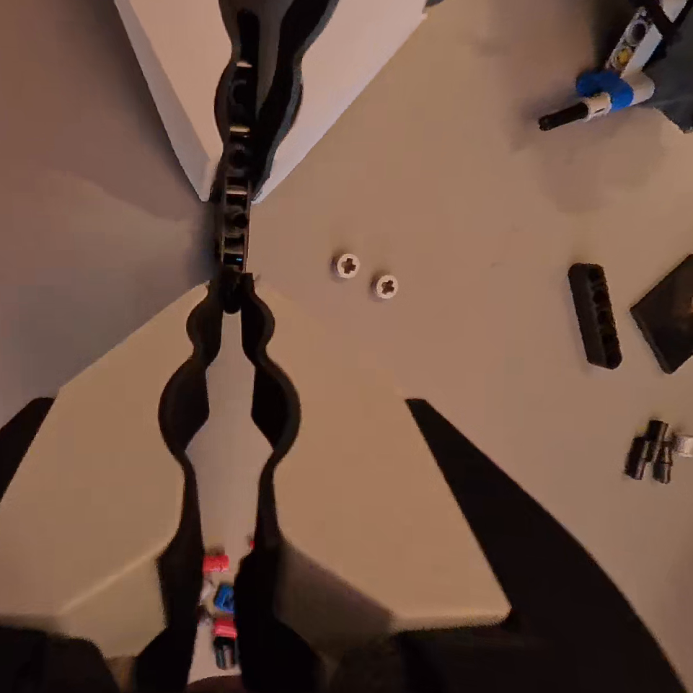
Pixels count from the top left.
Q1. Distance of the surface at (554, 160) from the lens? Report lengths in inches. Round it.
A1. approx. 8 in

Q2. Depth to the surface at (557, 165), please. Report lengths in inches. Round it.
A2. approx. 8 in

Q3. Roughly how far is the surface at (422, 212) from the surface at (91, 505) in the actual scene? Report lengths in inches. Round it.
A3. approx. 6 in

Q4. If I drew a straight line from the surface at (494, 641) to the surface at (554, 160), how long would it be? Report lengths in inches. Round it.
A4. approx. 7 in

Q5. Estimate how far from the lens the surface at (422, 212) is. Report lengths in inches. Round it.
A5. approx. 8 in

